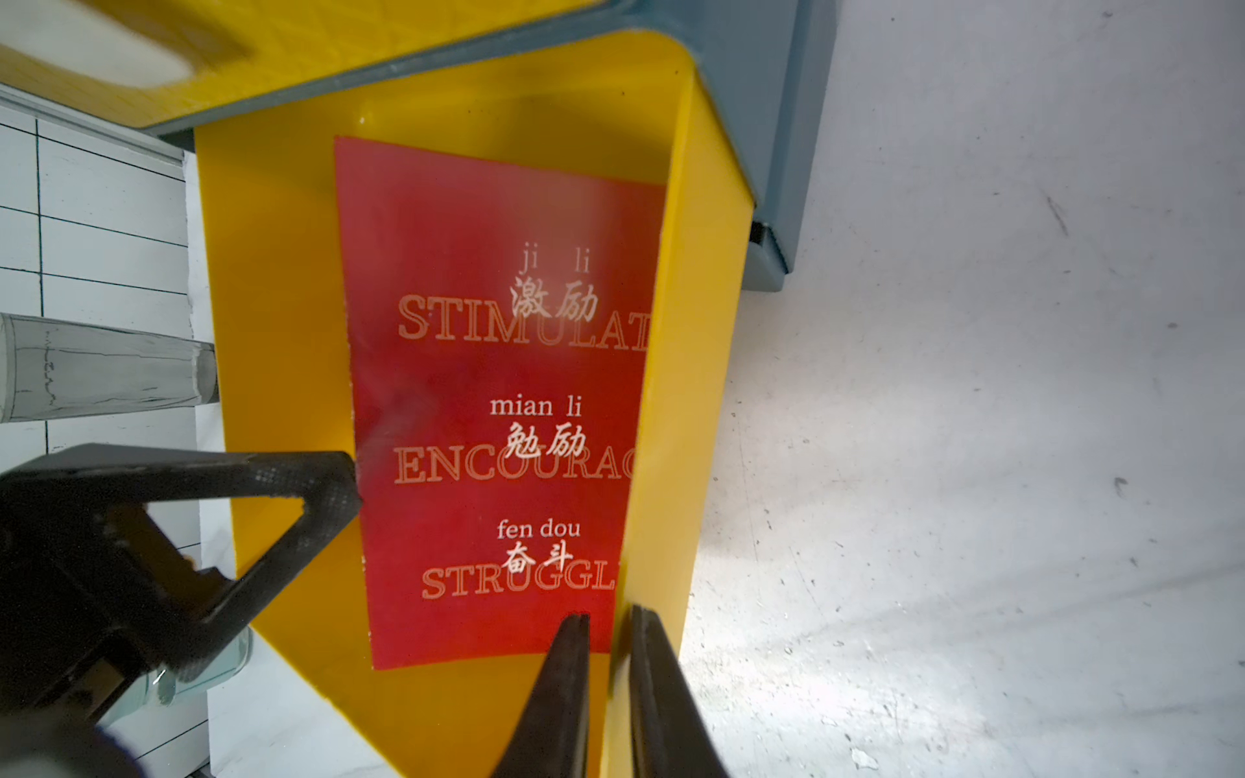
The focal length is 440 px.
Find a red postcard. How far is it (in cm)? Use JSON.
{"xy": [499, 263], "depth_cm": 11.6}
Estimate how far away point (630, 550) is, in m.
0.09
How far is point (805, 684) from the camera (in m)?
0.18
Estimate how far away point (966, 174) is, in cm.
16.1
